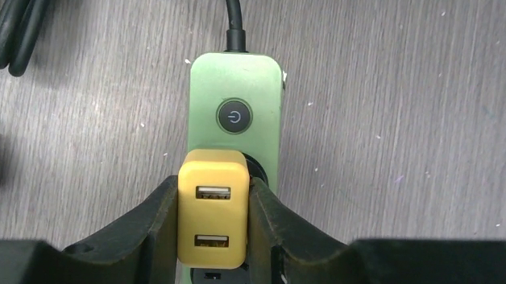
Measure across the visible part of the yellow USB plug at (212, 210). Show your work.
Actual size ≈ 4.4 cm
Endpoints: (212, 268), (214, 150)
Size in the image = √((214 − 212)² + (268 − 150)²) = 118 px
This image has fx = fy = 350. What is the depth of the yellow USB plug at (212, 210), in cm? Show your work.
Distance from the camera = focal length × actual size ÷ size in the image = 350 × 4.4 ÷ 118 = 13.1 cm
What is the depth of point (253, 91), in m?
0.167
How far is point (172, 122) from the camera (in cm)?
22.2
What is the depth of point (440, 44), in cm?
24.9
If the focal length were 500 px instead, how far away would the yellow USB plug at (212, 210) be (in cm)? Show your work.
Distance from the camera = focal length × actual size ÷ size in the image = 500 × 4.4 ÷ 118 = 18.6 cm
